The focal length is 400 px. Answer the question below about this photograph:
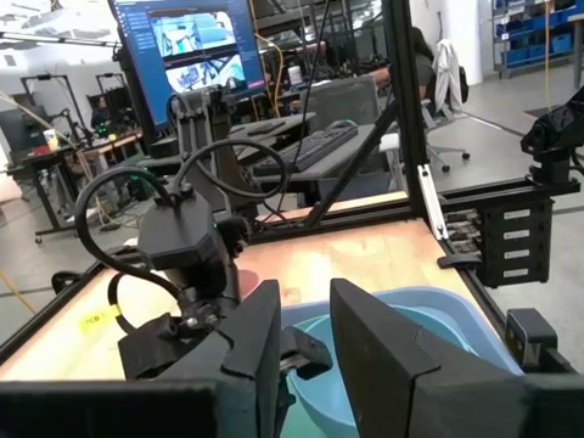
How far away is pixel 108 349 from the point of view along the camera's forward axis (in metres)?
0.591

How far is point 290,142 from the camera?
1511mm

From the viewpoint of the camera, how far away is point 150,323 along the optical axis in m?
0.274

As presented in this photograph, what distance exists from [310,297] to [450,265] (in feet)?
0.720

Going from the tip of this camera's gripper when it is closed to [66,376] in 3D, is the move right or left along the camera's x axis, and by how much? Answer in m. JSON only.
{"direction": "left", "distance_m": 0.331}

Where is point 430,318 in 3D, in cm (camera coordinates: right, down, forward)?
(13.1, 9.4, 38.3)

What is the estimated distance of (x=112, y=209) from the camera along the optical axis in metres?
4.862

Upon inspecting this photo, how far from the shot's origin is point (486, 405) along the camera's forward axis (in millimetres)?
44

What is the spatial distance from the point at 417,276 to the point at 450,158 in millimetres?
3637

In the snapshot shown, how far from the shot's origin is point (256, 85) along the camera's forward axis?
176.5cm

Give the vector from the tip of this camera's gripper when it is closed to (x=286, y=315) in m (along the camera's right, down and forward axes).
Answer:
(-0.011, 0.115, 0.439)

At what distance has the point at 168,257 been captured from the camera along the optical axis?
288 millimetres

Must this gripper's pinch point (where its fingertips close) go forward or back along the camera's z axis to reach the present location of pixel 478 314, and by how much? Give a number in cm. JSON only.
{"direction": "forward", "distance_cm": 36.0}

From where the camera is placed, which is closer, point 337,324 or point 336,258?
point 337,324

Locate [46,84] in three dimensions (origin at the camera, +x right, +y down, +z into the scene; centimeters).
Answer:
(-318.1, -174.6, 486.3)

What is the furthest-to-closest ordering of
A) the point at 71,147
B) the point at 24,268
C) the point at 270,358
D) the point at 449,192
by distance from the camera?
the point at 71,147
the point at 24,268
the point at 449,192
the point at 270,358

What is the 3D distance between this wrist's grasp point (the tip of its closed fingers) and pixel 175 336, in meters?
0.196

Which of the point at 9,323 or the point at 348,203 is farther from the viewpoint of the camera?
the point at 9,323

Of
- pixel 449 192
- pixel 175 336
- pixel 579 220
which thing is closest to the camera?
pixel 175 336

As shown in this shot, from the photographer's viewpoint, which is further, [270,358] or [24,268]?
[24,268]

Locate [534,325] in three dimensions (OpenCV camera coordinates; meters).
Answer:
(0.233, 0.103, 0.393)

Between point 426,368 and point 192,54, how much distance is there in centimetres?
154.8

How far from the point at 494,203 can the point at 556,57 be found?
6.716 metres

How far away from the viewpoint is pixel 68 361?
0.580m

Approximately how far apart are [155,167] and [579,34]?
530.6 centimetres

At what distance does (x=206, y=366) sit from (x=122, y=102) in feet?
19.408

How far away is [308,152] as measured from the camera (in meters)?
1.200
